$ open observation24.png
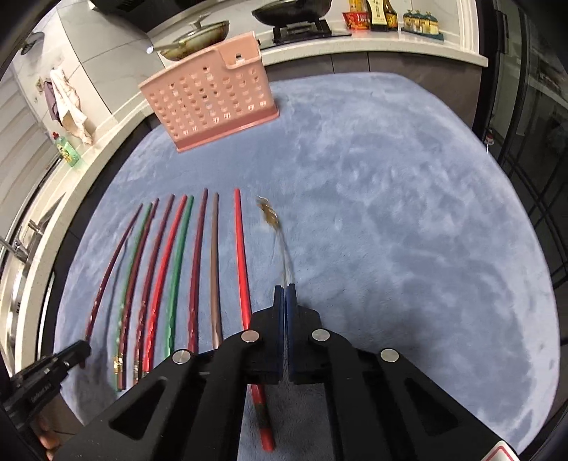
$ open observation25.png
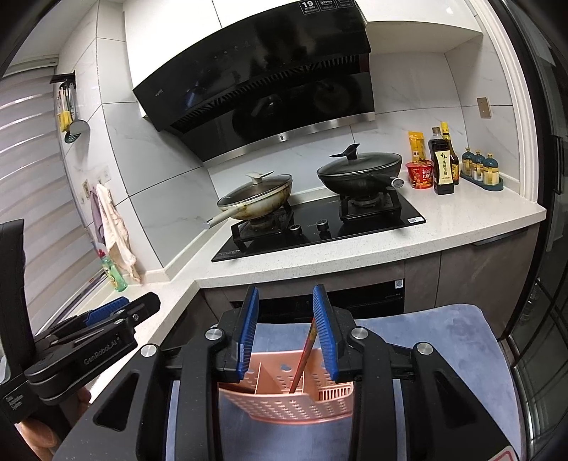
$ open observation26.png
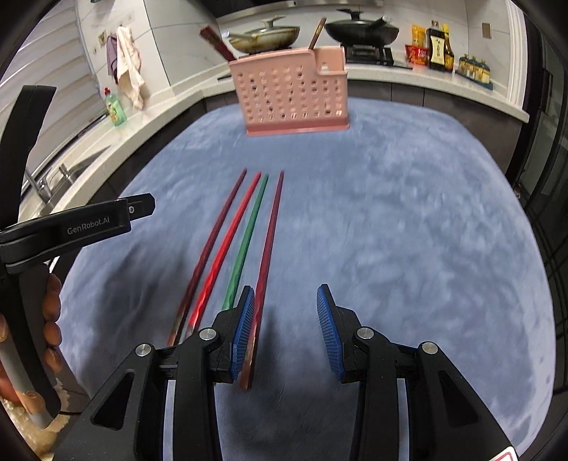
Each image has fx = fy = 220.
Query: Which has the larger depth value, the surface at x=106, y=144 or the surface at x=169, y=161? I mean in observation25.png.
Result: surface at x=169, y=161
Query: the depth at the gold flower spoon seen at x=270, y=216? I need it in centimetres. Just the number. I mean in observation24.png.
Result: 19.7
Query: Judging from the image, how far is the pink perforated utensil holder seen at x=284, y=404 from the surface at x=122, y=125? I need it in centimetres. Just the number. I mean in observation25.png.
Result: 96.7
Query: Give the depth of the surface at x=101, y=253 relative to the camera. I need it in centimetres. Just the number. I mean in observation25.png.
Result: 75.7
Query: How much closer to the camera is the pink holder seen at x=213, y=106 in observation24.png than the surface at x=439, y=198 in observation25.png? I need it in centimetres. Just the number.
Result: 41.1
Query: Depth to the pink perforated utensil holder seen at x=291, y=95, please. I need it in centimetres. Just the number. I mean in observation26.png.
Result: 29.5
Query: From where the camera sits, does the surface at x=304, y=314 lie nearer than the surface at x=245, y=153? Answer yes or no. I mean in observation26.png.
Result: Yes
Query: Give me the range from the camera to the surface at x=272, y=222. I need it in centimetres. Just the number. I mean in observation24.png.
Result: 19.4
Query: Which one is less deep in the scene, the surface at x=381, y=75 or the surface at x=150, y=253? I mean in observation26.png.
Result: surface at x=150, y=253
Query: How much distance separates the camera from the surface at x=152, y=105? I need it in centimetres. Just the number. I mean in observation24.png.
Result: 24.6
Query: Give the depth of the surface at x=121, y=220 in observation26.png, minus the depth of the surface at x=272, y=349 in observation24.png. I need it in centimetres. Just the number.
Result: 2.4
